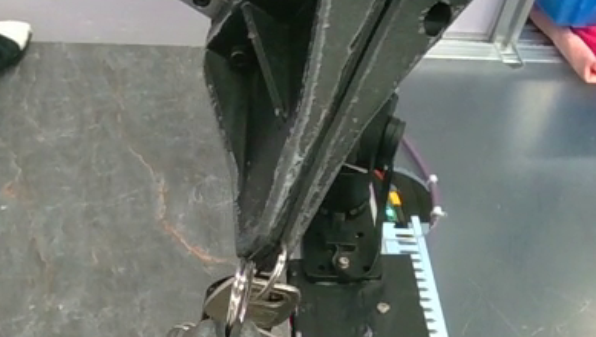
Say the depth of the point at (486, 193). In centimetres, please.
69.2
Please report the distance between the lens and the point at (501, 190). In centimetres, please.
69.7
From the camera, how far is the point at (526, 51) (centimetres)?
89.4
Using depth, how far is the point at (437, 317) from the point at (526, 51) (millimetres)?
457
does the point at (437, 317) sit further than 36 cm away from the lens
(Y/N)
Y
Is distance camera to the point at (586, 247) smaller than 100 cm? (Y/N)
Y
